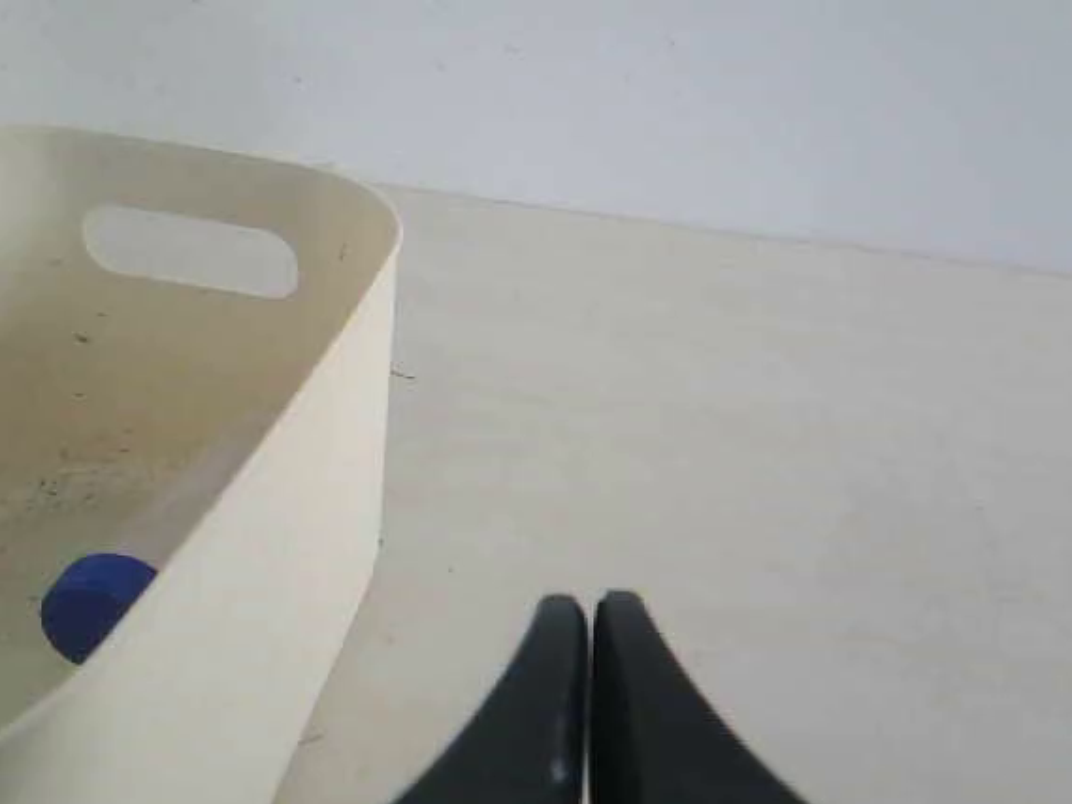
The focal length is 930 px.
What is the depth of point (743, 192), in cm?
64.9
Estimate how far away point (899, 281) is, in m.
0.627
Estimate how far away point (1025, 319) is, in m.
0.599
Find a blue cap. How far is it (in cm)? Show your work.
Position in the image: (95, 601)
Endpoints: (50, 645), (125, 555)
Apparent size = √((125 − 50)² + (645 − 555)²) = 117 px
Actual size ≈ 3.3 cm
Depth = focal length × actual size ÷ apparent size = 930 × 3.3 ÷ 117 = 26.2 cm
